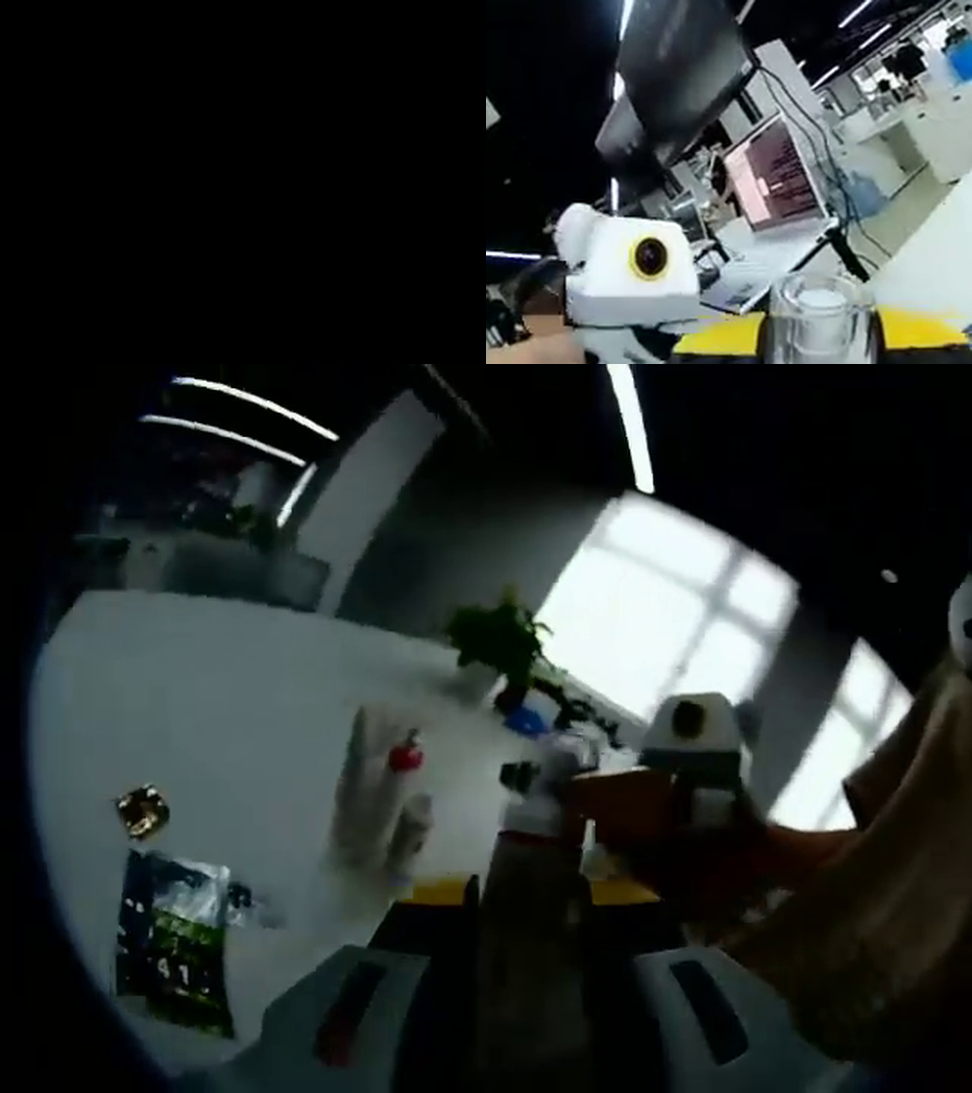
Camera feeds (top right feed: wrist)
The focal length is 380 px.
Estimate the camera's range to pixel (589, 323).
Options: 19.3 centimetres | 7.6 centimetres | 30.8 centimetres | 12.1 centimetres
19.3 centimetres
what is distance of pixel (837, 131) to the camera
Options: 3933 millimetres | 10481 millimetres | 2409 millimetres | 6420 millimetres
3933 millimetres
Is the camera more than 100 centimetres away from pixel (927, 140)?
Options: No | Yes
Yes
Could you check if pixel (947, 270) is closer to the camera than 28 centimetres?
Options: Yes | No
No
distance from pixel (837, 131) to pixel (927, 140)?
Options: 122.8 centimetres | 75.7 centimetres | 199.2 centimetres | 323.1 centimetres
122.8 centimetres
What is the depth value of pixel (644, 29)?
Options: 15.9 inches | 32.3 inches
32.3 inches
